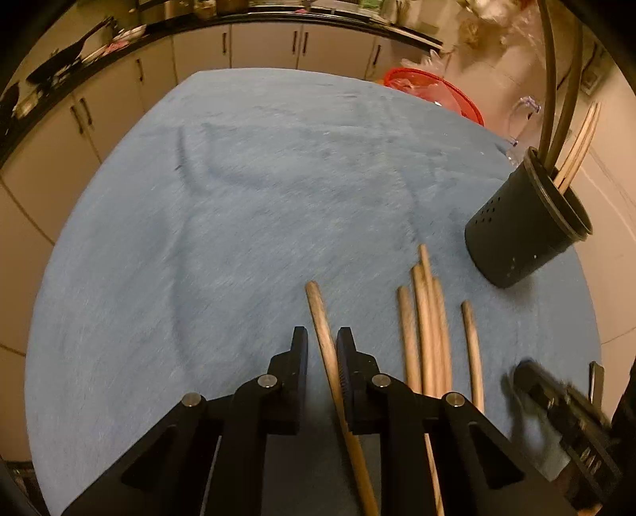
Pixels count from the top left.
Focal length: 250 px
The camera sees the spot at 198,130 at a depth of 19.5 centimeters.
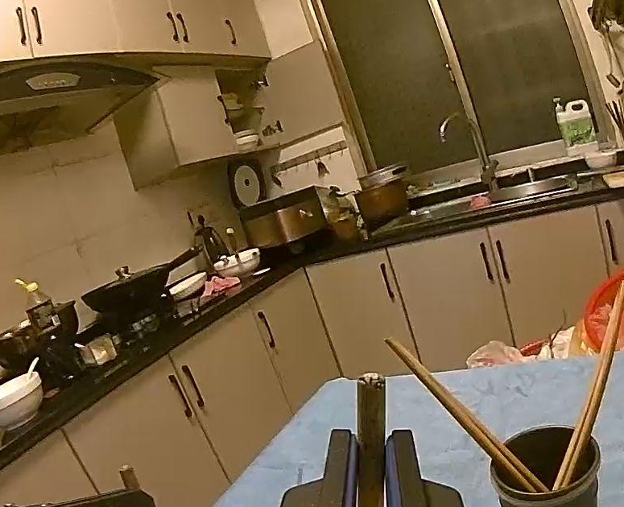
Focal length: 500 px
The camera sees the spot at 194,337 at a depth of 137.7 centimeters.
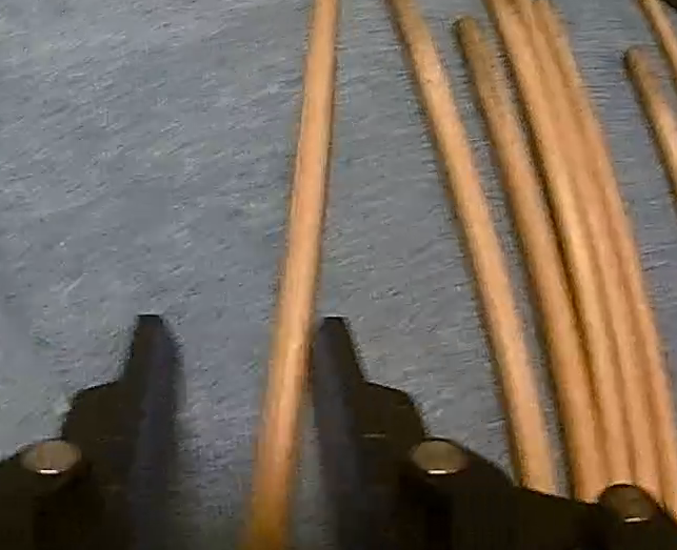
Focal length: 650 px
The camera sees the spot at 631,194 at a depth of 16.5 centimeters.
